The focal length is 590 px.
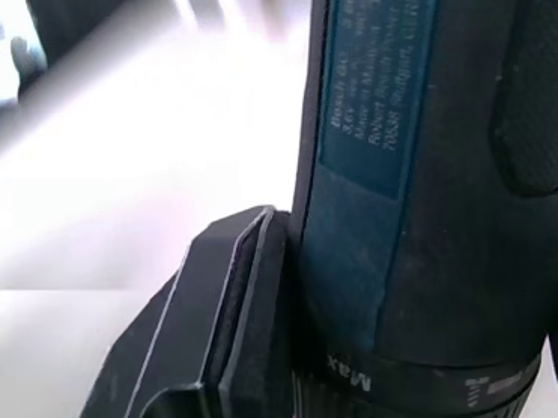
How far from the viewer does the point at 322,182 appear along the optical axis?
6.8cm

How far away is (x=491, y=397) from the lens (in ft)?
0.235

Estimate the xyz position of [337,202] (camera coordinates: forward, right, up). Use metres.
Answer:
(0.066, 0.007, 0.001)

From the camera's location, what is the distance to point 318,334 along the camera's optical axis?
2.94 inches

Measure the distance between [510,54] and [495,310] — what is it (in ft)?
0.094

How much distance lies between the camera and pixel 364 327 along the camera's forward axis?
0.069 m

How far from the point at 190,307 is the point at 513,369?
1.58 inches

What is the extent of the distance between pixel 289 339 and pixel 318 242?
14 mm

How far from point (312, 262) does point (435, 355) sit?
0.061 ft

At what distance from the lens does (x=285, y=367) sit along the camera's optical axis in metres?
0.073

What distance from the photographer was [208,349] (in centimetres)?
6.0

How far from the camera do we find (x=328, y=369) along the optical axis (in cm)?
7.6

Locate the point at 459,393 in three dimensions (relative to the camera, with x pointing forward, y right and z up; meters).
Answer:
(0.070, 0.022, -0.023)

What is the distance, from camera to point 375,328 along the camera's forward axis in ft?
0.225

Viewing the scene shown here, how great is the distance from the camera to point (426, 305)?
65mm

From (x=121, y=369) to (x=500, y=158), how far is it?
1.74 inches

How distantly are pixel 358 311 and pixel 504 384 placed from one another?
0.022m

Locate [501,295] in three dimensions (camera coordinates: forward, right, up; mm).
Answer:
(64, 25, -10)
